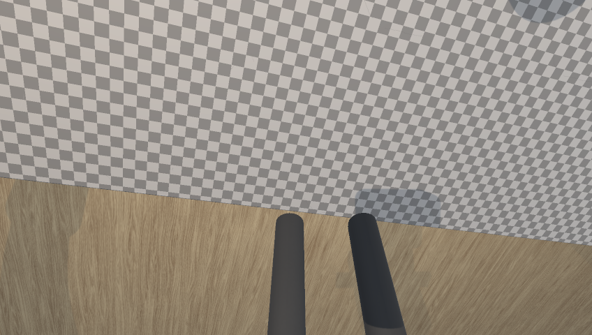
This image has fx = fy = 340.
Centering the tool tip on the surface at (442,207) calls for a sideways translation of 0.144 meters to the right.
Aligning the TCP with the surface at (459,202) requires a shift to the right.
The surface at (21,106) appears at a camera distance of 0.251 meters.
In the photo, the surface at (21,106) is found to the left of the gripper.
